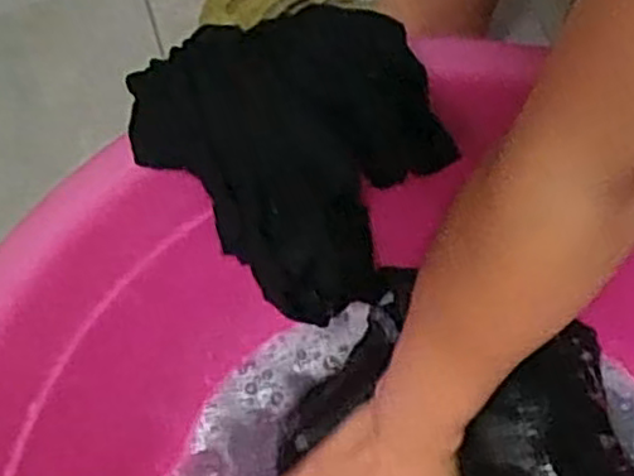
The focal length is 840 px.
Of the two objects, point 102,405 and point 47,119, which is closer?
point 102,405

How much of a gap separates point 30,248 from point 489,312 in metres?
0.208

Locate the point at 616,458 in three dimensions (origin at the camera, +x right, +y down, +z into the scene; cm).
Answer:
(16.6, 12.2, 45.9)

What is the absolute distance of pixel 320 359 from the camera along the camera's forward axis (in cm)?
55.9

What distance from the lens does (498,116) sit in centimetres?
43.5

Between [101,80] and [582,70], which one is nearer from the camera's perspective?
[582,70]

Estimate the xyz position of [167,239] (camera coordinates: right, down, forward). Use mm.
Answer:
(-78, 1, 443)

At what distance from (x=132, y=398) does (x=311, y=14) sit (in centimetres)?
29.6

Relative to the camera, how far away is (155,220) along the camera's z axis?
16.97 inches

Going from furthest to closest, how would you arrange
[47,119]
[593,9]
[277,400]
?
[47,119], [277,400], [593,9]

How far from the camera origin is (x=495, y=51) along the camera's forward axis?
417mm

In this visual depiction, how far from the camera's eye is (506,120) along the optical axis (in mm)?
435

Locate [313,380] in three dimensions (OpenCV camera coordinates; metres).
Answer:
(-0.002, 0.093, 0.554)

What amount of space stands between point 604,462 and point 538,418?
4.4cm

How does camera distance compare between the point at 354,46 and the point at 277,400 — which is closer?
the point at 354,46

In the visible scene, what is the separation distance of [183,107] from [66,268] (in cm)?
9.4

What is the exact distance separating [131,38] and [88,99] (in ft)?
0.223

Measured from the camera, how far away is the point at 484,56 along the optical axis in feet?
1.379

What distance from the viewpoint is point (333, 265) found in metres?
0.455

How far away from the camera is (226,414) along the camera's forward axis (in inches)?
21.66

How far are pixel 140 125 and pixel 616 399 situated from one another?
0.344 m

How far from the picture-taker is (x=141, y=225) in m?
0.427

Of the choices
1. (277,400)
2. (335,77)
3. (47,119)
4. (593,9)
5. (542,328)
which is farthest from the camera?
(47,119)
